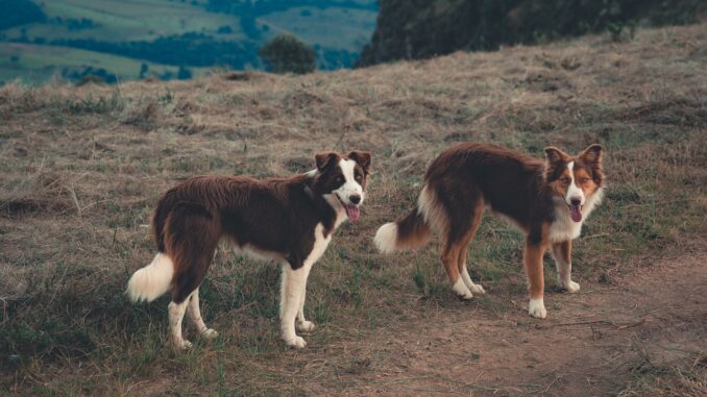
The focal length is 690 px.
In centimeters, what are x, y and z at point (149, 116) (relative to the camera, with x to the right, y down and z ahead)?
(-353, -143, 1195)

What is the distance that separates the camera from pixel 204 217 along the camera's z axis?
5047mm

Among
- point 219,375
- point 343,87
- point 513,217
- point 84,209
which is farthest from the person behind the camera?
point 343,87

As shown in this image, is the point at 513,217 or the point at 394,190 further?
the point at 394,190

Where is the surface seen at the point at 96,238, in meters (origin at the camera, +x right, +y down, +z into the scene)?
(-2.55, 0.39, 6.86)

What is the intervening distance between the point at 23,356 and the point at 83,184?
156 inches

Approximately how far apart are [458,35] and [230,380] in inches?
1460

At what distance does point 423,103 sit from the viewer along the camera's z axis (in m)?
12.9

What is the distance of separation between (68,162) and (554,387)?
7313mm

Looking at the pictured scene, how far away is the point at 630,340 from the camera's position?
5328 millimetres

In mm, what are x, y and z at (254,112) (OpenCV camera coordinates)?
(-1791, -1573, 12555)

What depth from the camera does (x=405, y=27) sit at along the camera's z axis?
4372 centimetres

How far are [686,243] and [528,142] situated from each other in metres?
3.49

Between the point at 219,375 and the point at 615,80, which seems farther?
the point at 615,80

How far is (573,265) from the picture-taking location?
23.1 ft

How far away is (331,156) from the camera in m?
5.30

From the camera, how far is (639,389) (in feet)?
14.6

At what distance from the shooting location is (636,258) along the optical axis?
278 inches

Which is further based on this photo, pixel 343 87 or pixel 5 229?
pixel 343 87

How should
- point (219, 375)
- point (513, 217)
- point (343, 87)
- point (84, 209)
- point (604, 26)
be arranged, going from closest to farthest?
1. point (219, 375)
2. point (513, 217)
3. point (84, 209)
4. point (343, 87)
5. point (604, 26)

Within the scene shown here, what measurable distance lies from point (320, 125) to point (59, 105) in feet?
15.6

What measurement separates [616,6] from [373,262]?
26.9 meters

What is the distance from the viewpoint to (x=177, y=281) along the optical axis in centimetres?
500
